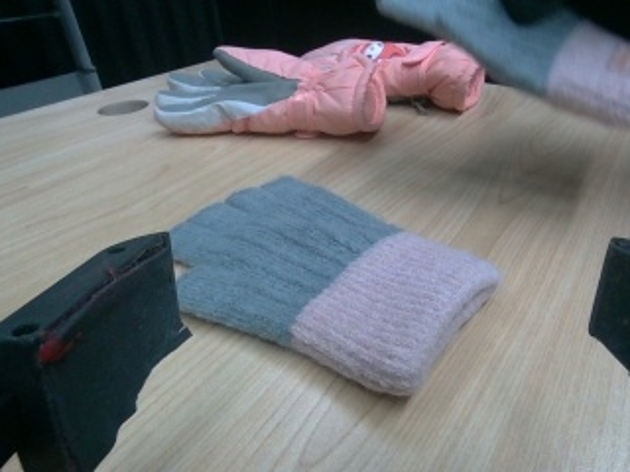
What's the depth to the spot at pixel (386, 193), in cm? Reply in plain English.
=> The spot at pixel (386, 193) sits 26.4 cm from the camera.
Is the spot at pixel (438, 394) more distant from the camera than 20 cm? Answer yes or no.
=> No.
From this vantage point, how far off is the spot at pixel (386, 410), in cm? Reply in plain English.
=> The camera sees the spot at pixel (386, 410) at a depth of 14.2 cm.
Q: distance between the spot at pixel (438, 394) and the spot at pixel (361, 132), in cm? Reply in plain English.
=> The 3D distance between the spot at pixel (438, 394) and the spot at pixel (361, 132) comes to 24.8 cm.
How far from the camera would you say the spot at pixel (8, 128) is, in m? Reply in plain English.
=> In this image, the depth of the spot at pixel (8, 128) is roughly 0.417 m.
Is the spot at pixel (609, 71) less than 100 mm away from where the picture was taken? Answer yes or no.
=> No.
